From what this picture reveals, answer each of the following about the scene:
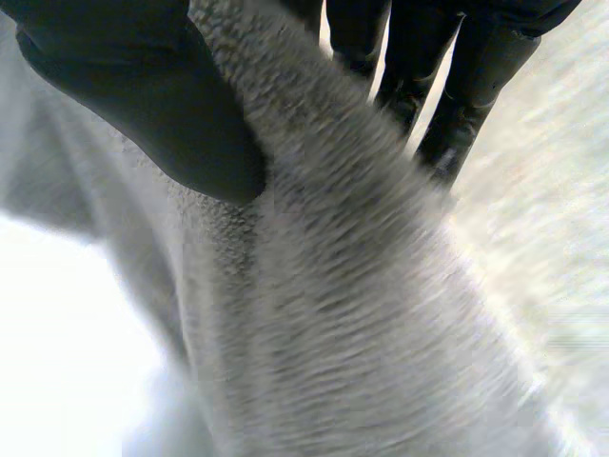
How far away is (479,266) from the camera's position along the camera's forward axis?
634 mm

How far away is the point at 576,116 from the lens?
546mm

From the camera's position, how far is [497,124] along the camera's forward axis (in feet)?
1.993

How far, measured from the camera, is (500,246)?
2.015 ft

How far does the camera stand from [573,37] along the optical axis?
1.784 ft

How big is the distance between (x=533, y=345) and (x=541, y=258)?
0.460 feet

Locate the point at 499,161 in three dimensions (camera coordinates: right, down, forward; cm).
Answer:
(32.4, -10.5, 60.9)

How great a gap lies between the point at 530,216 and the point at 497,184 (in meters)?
0.072

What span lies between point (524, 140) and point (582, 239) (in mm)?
171

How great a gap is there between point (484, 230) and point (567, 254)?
4.73 inches

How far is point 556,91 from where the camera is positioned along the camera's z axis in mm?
559

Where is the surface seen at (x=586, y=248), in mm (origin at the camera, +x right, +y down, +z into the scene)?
(420, 35, 546)

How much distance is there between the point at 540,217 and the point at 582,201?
0.059 metres

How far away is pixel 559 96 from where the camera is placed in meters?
0.557

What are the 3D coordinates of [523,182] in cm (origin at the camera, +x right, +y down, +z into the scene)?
(35.3, -6.8, 59.0)

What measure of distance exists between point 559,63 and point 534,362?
0.463 m

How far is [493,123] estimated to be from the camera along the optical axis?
61.1 centimetres

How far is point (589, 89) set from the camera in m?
0.536
